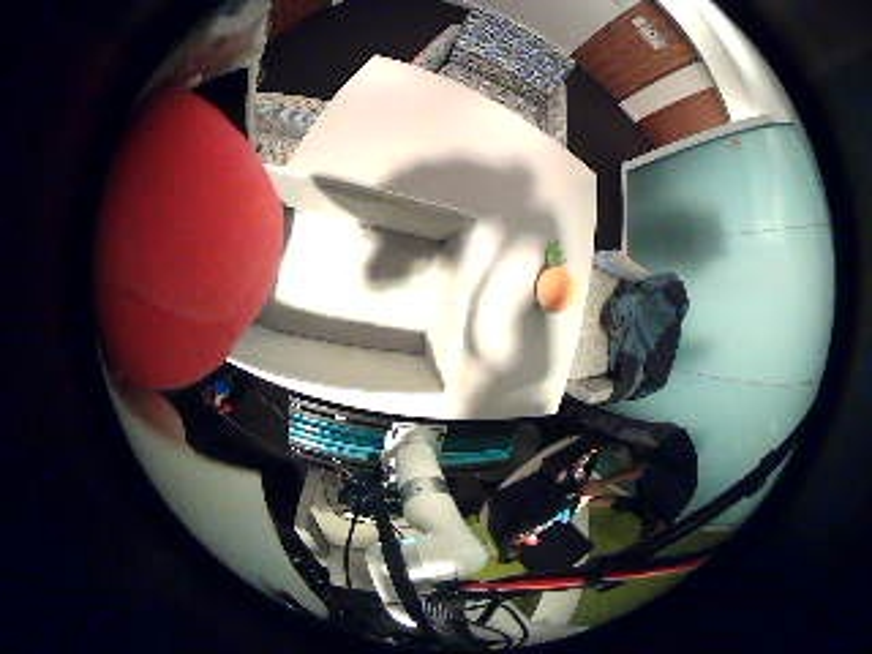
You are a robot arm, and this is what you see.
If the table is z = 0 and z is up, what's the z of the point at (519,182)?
Its height is 0.0 inches.

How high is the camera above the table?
The camera is at 14.9 inches.

